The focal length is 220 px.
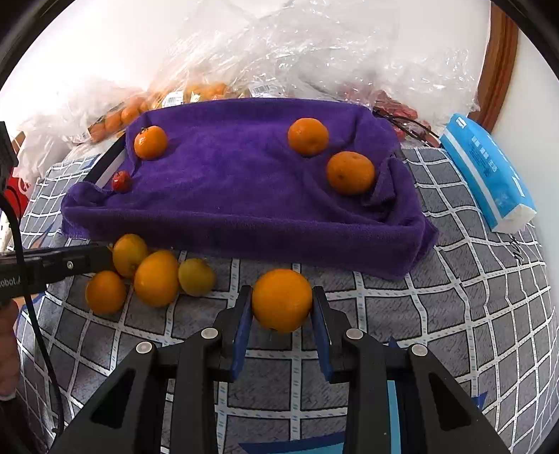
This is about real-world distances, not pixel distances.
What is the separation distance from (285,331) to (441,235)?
164 mm

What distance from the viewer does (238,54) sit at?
0.268m

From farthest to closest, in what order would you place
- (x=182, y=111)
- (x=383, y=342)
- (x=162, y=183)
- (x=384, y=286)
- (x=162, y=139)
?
(x=182, y=111) → (x=162, y=139) → (x=162, y=183) → (x=384, y=286) → (x=383, y=342)

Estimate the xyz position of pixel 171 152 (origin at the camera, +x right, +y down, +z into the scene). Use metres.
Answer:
(-0.131, -0.091, 0.231)

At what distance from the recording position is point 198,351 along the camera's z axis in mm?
65

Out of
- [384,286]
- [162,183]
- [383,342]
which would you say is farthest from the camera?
[162,183]

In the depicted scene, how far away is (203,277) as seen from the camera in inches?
4.97

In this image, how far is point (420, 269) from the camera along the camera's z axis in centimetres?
14.0

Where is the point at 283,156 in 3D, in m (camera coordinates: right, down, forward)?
(0.003, -0.070, 0.211)

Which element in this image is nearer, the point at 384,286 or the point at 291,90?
the point at 384,286

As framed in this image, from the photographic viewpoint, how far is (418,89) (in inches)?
10.42

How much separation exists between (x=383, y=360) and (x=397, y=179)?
14.3cm

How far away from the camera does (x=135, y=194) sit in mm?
190

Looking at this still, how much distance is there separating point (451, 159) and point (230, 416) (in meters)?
0.351

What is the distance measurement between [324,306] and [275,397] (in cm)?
6.4

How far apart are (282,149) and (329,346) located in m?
0.192

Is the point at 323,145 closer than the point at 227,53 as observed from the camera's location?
Yes

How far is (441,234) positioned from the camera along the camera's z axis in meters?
0.162

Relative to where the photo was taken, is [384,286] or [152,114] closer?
[384,286]

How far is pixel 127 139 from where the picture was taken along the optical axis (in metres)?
0.225

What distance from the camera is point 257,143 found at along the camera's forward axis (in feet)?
0.751

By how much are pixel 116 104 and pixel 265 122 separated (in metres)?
0.306

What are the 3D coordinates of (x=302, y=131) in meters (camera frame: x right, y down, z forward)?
(0.021, -0.092, 0.196)
